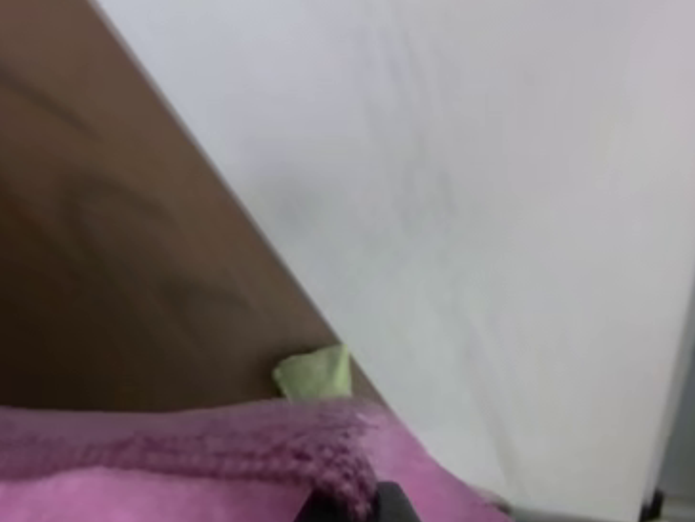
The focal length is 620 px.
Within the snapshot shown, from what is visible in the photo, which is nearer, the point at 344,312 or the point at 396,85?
the point at 396,85

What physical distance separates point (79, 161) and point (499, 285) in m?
0.417

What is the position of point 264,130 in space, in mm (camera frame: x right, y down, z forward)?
(-62, -97, 472)

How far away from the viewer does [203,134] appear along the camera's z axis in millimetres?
476

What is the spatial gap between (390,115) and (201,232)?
0.526ft

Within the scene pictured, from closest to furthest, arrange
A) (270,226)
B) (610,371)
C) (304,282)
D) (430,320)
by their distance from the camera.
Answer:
1. (270,226)
2. (304,282)
3. (430,320)
4. (610,371)

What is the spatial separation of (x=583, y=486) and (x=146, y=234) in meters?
1.046

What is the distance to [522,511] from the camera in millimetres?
1322

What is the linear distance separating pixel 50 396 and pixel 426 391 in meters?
0.602

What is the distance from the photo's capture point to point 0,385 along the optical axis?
0.288m

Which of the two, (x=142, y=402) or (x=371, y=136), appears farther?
(x=371, y=136)

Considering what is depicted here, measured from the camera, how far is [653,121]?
0.434 m

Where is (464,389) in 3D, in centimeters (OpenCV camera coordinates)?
(15.9, 17.3, 82.9)

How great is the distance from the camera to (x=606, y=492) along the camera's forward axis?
115.8 cm

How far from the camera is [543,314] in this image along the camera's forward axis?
25.97 inches

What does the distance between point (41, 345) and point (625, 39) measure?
37.9cm

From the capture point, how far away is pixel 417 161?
19.29 inches

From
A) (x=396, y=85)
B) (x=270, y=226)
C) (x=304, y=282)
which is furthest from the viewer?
(x=304, y=282)

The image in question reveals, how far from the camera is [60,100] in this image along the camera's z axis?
1.095ft

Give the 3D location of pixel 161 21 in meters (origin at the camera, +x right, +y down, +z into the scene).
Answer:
(-0.117, -0.150, 0.397)

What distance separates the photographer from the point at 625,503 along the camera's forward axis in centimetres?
121.9

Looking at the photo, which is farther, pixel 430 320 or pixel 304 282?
pixel 430 320
